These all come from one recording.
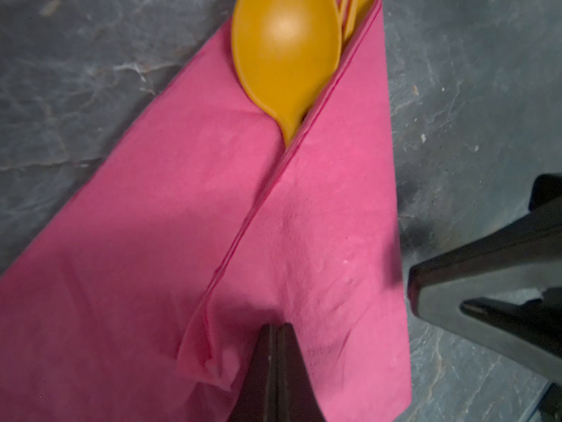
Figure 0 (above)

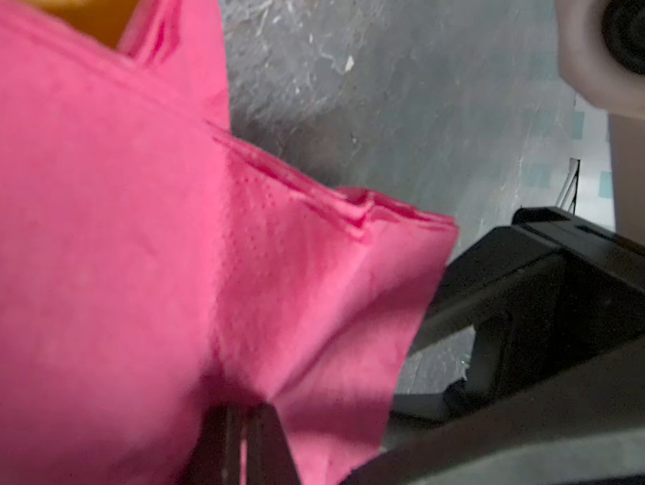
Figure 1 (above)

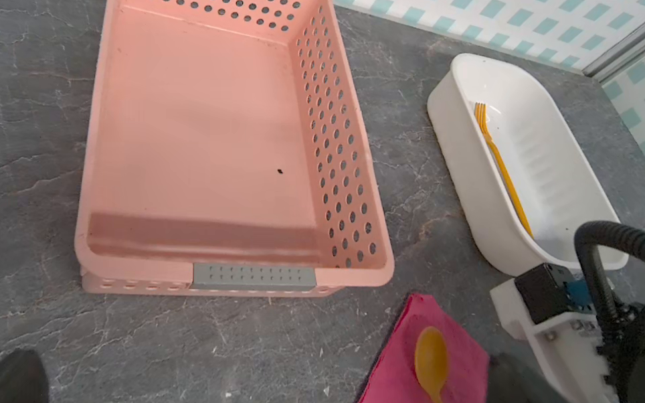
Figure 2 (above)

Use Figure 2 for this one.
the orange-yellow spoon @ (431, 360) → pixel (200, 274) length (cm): 23.2
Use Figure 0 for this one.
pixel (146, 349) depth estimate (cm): 7.6
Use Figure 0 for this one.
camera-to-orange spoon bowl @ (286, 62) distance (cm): 8.3
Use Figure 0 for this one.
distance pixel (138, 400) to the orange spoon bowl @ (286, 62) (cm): 11.7
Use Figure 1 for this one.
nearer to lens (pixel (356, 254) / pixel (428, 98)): pixel (356, 254)
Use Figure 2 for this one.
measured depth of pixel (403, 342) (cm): 41.1
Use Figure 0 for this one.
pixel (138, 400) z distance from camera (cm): 7.6
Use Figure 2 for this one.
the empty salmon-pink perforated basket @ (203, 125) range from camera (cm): 39.6
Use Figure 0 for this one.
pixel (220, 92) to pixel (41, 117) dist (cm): 5.2
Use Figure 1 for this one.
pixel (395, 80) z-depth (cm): 15.4
